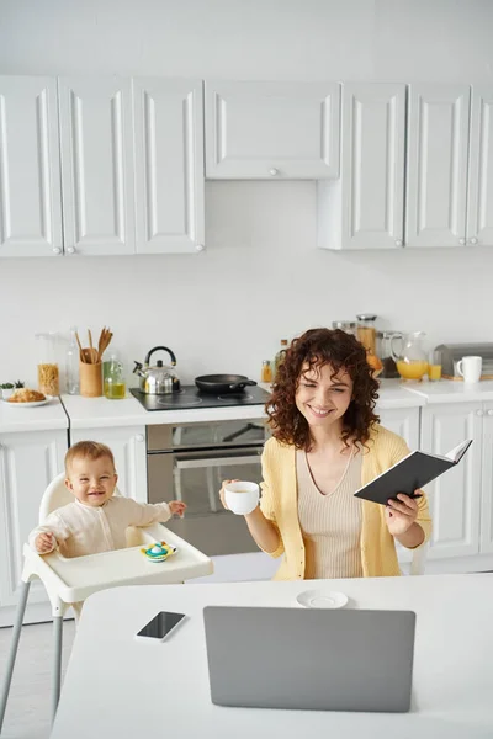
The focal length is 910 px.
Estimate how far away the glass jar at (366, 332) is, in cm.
435.9
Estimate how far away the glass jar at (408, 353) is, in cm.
429.7
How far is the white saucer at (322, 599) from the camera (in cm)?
196.7
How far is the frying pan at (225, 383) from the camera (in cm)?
402.3
